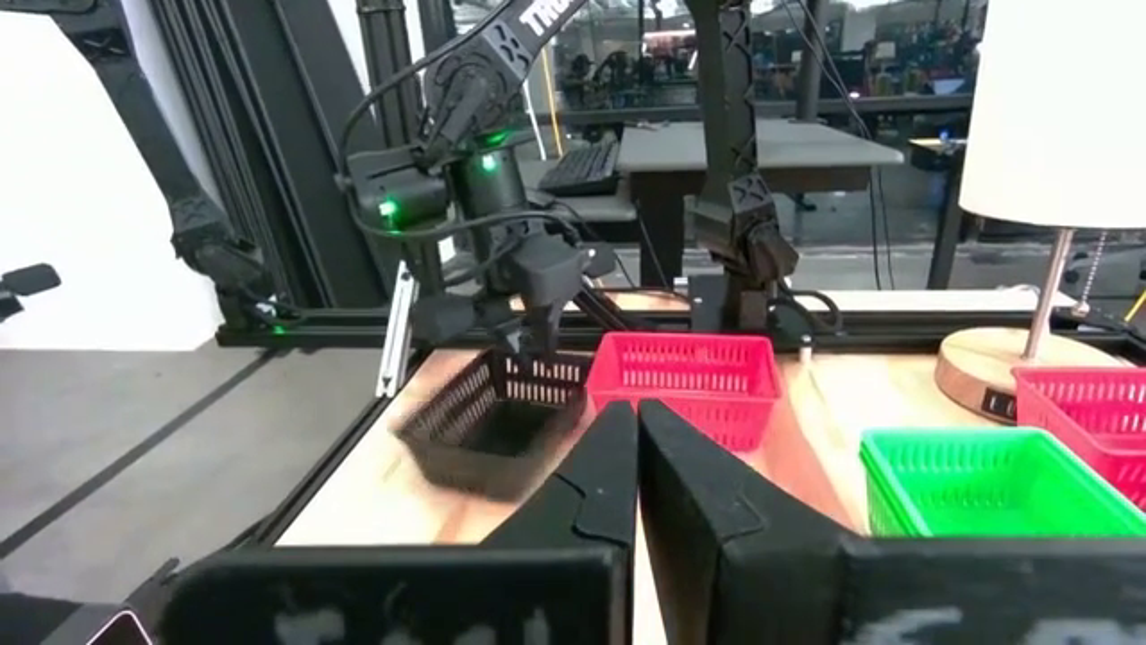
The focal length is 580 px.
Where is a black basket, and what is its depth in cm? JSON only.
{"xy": [484, 436], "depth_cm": 50.7}
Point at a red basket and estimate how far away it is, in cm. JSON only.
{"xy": [709, 373], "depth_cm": 54.2}
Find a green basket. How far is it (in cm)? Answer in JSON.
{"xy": [980, 482], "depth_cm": 36.2}
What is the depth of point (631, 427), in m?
0.09
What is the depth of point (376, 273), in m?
2.92
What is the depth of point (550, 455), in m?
0.46
